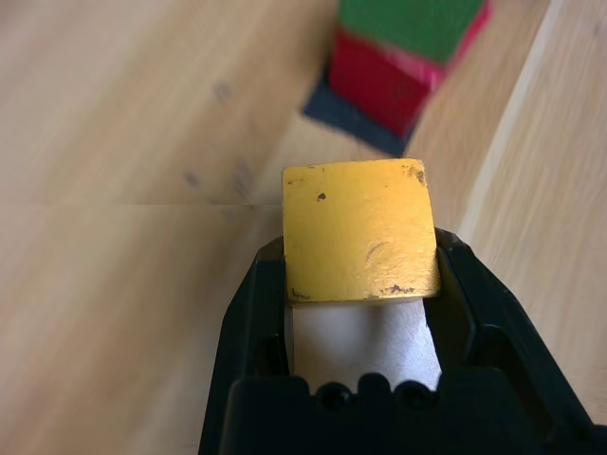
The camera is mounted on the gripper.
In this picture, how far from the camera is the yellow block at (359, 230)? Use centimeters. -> ~10.3 cm.
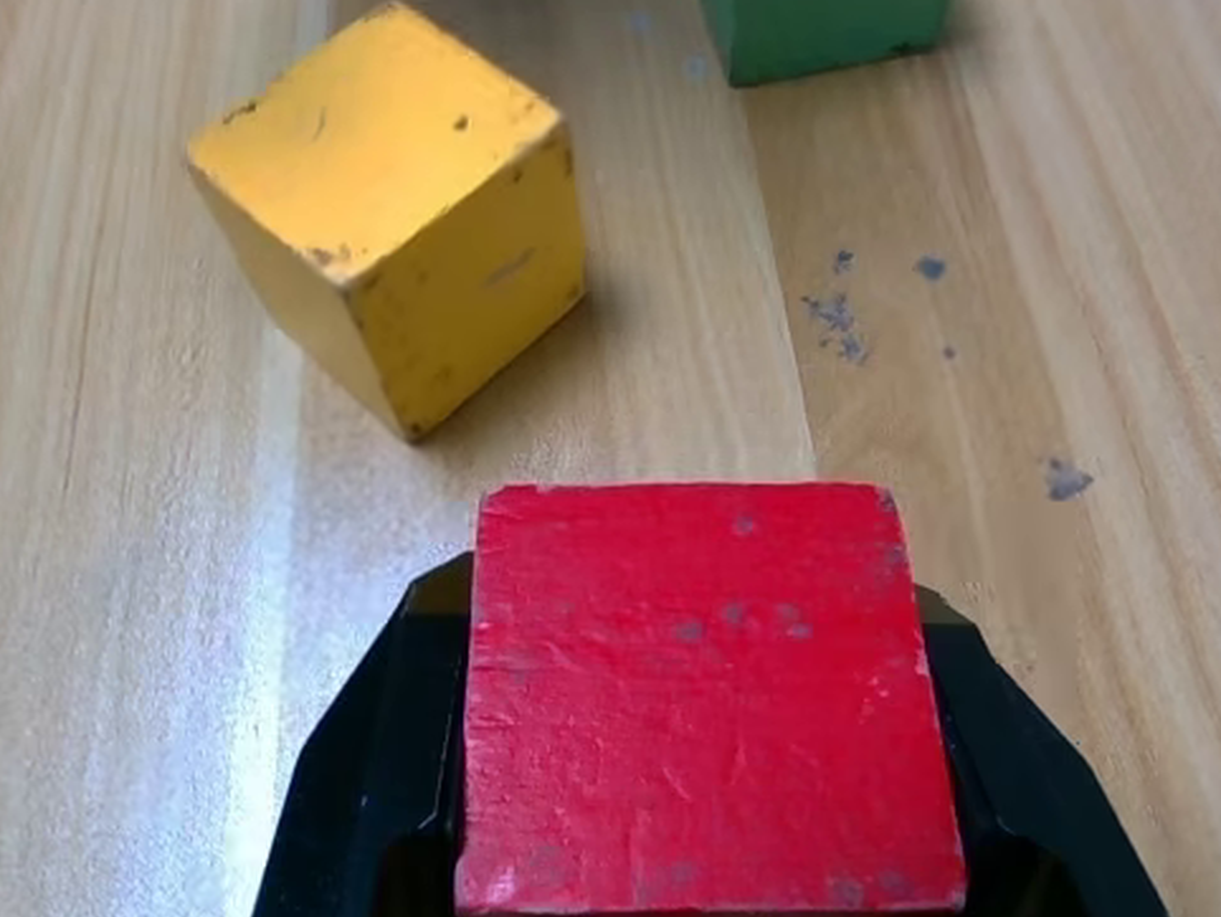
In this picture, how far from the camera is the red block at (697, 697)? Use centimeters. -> ~8.7 cm.
